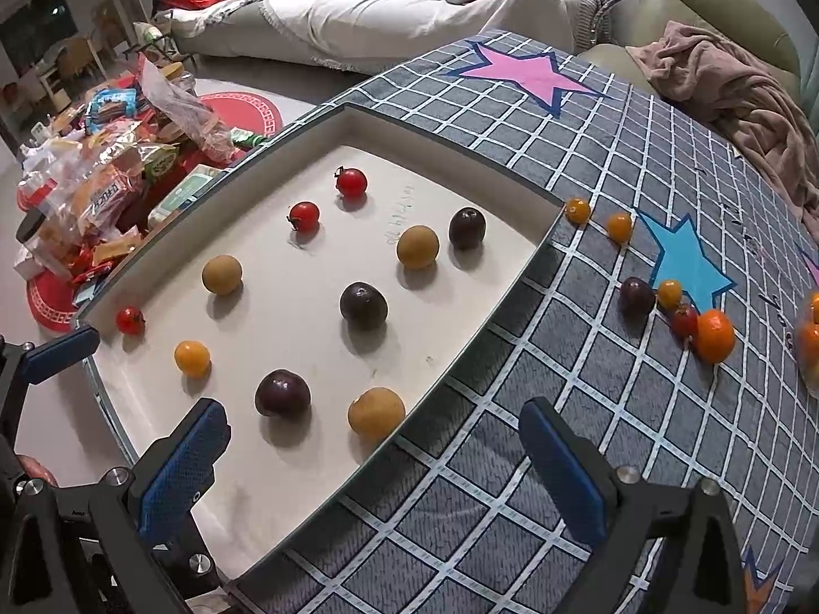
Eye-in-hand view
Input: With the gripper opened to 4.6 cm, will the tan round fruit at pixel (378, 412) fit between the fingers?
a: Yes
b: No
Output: a: Yes
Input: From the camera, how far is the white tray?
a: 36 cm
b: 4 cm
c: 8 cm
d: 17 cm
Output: d: 17 cm
